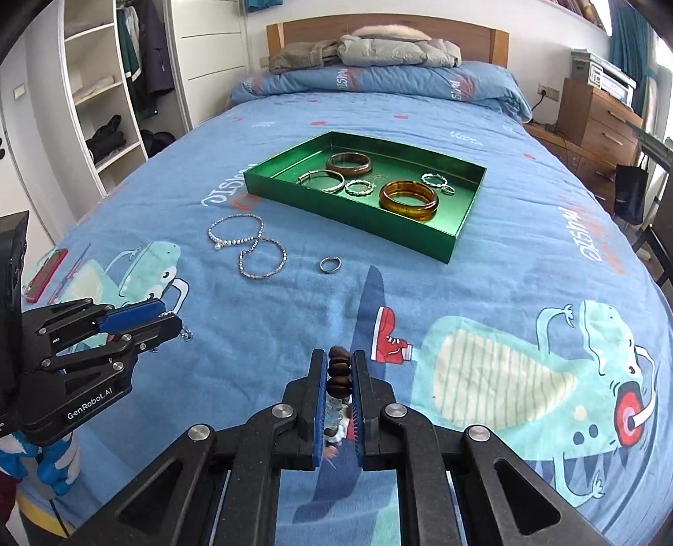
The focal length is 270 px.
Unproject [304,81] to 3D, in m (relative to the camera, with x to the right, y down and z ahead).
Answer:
(-0.163, -0.977, 1.121)

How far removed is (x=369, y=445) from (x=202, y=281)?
0.864 ft

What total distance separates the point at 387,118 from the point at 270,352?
72.8 centimetres

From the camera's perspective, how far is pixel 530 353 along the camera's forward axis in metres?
0.18

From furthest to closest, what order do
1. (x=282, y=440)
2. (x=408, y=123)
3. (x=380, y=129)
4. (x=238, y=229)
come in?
(x=408, y=123), (x=380, y=129), (x=238, y=229), (x=282, y=440)

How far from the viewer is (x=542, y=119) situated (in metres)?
1.24

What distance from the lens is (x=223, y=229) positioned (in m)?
0.33

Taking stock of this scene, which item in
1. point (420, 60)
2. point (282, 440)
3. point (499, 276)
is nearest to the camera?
point (282, 440)

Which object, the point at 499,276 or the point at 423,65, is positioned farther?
the point at 423,65

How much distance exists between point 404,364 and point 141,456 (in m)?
0.24

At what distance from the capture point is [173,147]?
0.73 m

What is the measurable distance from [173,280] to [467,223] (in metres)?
0.36

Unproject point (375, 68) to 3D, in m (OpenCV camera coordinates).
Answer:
(0.183, -0.987, 1.026)

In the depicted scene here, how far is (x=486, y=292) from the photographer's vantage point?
23.0 centimetres

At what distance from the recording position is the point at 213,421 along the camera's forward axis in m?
0.17

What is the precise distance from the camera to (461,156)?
47.8 cm

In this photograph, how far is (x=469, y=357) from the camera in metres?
0.19

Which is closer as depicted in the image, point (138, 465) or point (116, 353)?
point (116, 353)

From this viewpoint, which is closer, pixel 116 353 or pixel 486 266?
pixel 116 353

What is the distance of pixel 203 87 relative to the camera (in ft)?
4.05

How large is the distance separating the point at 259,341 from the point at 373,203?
220mm

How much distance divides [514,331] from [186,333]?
30.3 cm

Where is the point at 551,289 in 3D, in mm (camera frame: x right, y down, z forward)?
(230, 14, 224)
